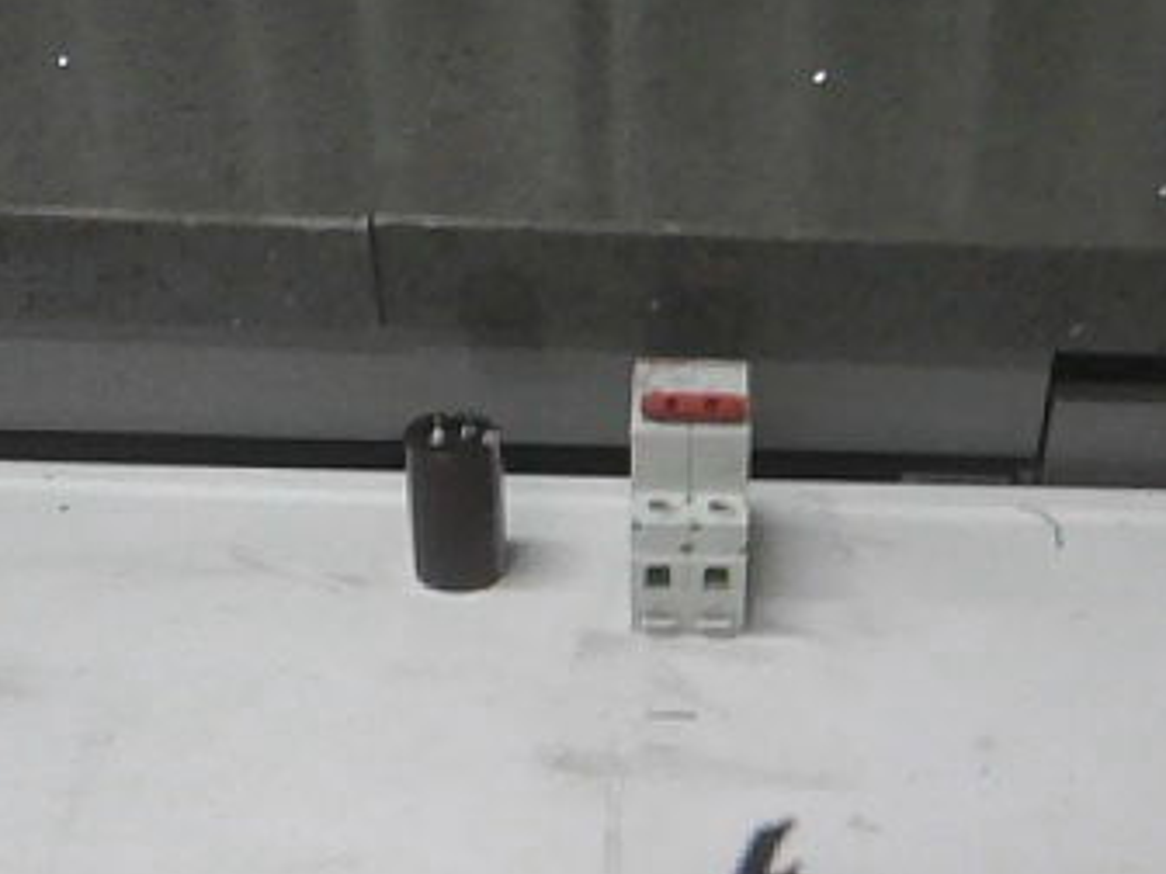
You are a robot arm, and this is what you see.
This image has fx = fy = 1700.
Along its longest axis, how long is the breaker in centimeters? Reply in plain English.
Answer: End to end, the breaker spans about 8.1 centimetres.
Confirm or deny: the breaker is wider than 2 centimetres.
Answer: Yep.
